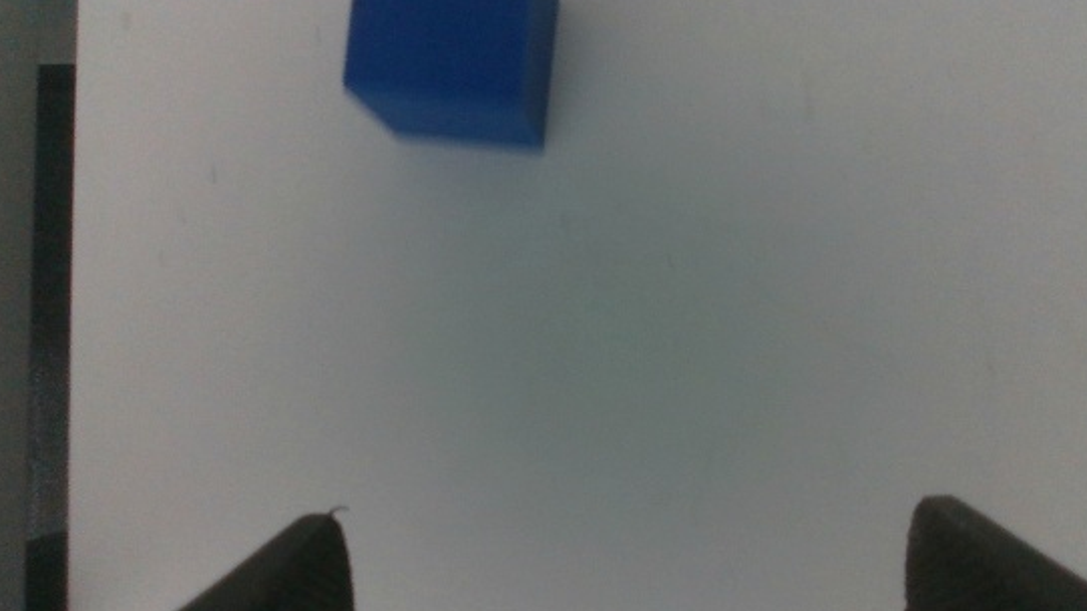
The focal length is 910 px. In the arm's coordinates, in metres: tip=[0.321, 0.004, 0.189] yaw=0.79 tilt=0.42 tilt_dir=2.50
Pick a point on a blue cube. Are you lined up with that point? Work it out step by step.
Blue cube: pixel (449, 59)
Spot straight below the gripper: (655, 449)
Error right in the picture: about -0.050 m
Error up in the picture: about 0.113 m
Picture right, in the arm's axes = (cos(yaw), sin(yaw)) = (cos(0.79), sin(0.79)) = (0.704, 0.710)
Picture up, in the arm's axes = (-sin(yaw), cos(yaw)) = (-0.710, 0.704)
Move = error right * picture right + error up * picture up = -0.050 * (0.704, 0.710) + 0.113 * (-0.710, 0.704) = (-0.115, 0.044) m
Goal = tip + move = (0.321, 0.004) + (-0.115, 0.044) = (0.206, 0.048) m
Length of the move = sqrt((-0.115)^2 + 0.044^2) = 0.123 m
Lined up (within 0.02 m)? 0.123 >= 0.02, so no
